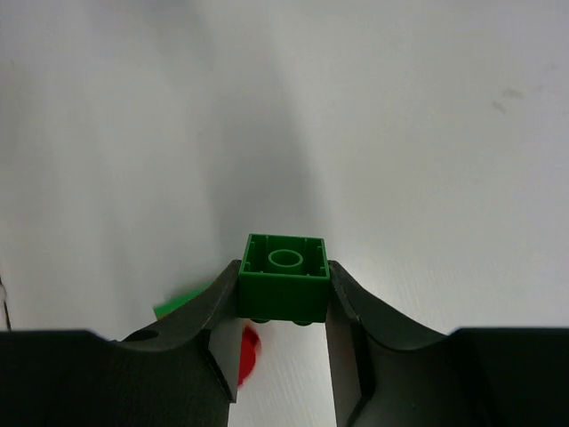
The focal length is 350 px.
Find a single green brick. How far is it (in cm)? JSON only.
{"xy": [285, 277], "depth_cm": 11.8}
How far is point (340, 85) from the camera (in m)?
0.30
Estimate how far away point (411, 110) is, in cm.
29.9
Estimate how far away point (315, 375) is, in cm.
28.9
